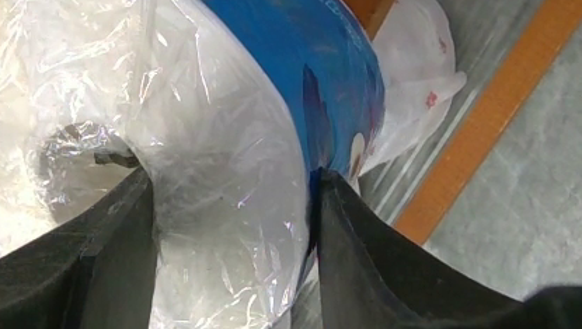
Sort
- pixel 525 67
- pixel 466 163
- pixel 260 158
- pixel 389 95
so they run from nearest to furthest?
pixel 260 158 → pixel 389 95 → pixel 525 67 → pixel 466 163

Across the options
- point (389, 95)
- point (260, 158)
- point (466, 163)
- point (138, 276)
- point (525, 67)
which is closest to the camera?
point (138, 276)

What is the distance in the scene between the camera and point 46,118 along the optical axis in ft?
0.462

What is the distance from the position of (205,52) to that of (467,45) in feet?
0.841

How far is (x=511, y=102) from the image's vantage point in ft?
1.065

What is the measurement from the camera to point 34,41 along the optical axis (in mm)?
135

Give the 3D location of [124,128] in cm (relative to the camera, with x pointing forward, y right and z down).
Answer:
(13.6, -3.8, -0.8)

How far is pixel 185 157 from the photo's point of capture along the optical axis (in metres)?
0.136

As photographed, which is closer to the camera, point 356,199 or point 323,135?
point 356,199

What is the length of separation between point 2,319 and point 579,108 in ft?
1.084

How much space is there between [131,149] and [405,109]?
0.557 ft

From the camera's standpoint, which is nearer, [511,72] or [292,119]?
[292,119]

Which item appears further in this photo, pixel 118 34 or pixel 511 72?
pixel 511 72

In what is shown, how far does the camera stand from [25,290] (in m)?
0.075

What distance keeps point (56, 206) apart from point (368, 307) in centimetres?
10.7

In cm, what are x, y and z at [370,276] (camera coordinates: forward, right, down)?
(8.4, 1.1, 1.5)

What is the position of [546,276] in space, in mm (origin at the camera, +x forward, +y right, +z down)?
(360, 145, 63)

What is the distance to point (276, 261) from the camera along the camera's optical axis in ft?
0.464

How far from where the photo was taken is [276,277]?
14.3 centimetres

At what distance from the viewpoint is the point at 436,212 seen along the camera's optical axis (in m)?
0.360

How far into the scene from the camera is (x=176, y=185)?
13.9 centimetres

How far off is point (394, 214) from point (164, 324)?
24.8 cm

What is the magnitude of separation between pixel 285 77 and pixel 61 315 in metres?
0.075
